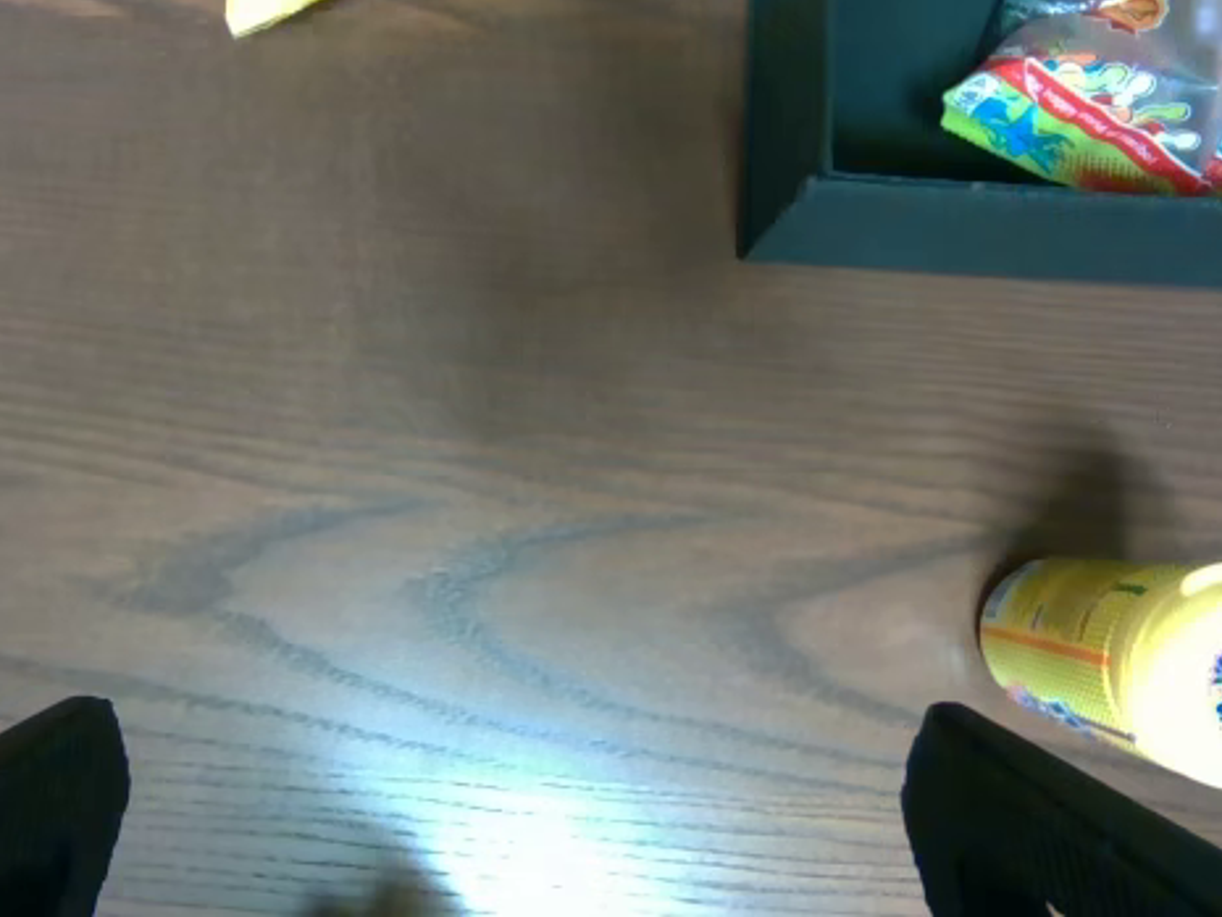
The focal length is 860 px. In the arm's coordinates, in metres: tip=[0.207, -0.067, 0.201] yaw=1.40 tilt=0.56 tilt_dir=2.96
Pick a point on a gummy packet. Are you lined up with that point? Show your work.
Gummy packet: pixel (1128, 98)
Where the gripper would land: (502, 599)
Offset right in the picture ≈ 0.197 m
Offset up in the picture ≈ 0.162 m
Picture right, in the arm's axes = (cos(yaw), sin(yaw)) = (cos(1.40), sin(1.40)) = (0.170, 0.985)
Picture up, in the arm's axes = (-sin(yaw), cos(yaw)) = (-0.985, 0.170)
Move = offset right × picture right + offset up × picture up = 0.197 × (0.170, 0.985) + 0.162 × (-0.985, 0.170) = (-0.126, 0.222) m
Goal = tip + move = (0.207, -0.067) + (-0.126, 0.222) = (0.081, 0.155) m
Length of the move = √((-0.126)² + 0.222²) = 0.255 m
Lined up (within 0.02 m)? 0.255 ≥ 0.02, so no
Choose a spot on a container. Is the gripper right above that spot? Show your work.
Container: pixel (1176, 658)
Where the gripper would land: (502, 599)
Offset right in the picture ≈ 0.171 m
Offset up in the picture ≈ -0.007 m
Picture right, in the arm's axes = (cos(yaw), sin(yaw)) = (cos(1.40), sin(1.40)) = (0.170, 0.985)
Picture up, in the arm's axes = (-sin(yaw), cos(yaw)) = (-0.985, 0.170)
Move = offset right × picture right + offset up × picture up = 0.171 × (0.170, 0.985) + (-0.007) × (-0.985, 0.170) = (0.036, 0.167) m
Goal = tip + move = (0.207, -0.067) + (0.036, 0.167) = (0.243, 0.100) m
Length of the move = √(0.036² + 0.167²) = 0.171 m
Lined up (within 0.02 m)? 0.171 ≥ 0.02, so no
